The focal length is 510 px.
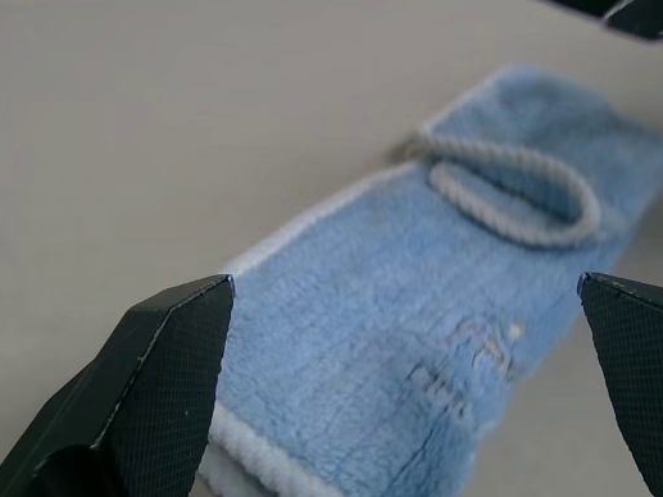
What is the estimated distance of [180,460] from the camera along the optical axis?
7.6 cm

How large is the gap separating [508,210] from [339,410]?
0.456 ft

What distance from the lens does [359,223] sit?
0.23 metres

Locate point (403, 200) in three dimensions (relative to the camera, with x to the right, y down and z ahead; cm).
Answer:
(3.5, -2.3, 24.4)

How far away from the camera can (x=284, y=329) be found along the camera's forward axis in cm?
16.9

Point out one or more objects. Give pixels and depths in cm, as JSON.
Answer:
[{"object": "towel", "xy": [464, 324], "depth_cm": 18.2}]

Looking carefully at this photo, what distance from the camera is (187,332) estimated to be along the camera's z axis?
81 millimetres

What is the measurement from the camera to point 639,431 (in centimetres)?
7.9

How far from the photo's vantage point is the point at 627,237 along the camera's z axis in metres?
0.24

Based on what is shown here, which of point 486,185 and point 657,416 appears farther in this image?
point 486,185

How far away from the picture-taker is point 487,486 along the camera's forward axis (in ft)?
0.47

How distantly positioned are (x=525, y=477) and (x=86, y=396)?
129mm

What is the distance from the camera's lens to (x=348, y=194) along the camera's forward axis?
242 mm

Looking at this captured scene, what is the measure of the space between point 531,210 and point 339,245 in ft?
0.33

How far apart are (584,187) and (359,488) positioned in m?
0.17

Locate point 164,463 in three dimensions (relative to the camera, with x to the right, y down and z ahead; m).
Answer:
(-0.023, 0.030, 0.071)

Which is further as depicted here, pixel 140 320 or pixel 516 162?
pixel 516 162
